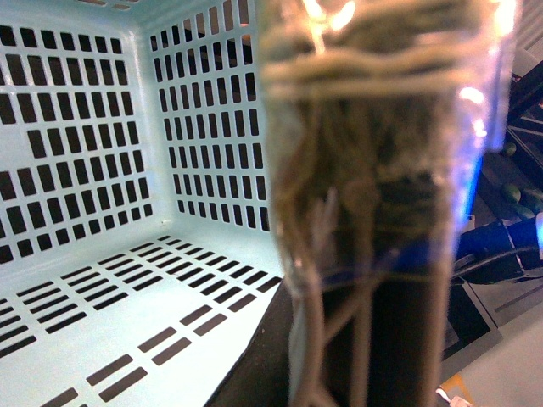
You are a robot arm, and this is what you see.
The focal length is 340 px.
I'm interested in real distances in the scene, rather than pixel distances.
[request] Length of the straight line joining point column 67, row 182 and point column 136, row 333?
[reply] The distance of point column 67, row 182 from point column 136, row 333 is about 151 mm.
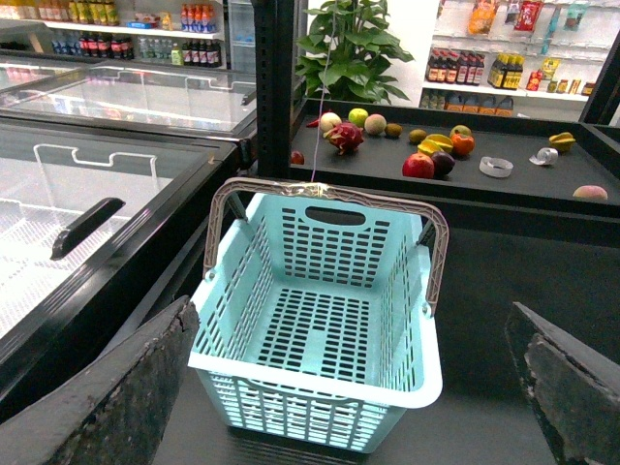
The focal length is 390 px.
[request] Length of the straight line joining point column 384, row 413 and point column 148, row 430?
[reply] The distance of point column 384, row 413 from point column 148, row 430 is about 368 mm.
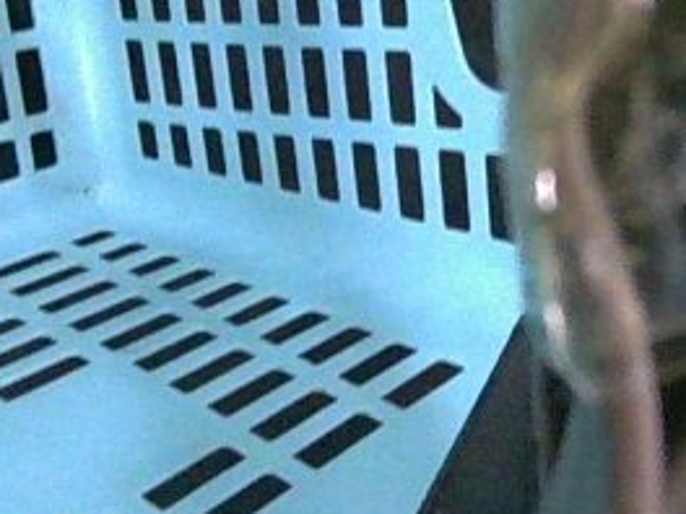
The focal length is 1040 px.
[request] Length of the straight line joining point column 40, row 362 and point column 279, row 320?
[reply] The distance of point column 40, row 362 from point column 279, row 320 is about 66 mm.
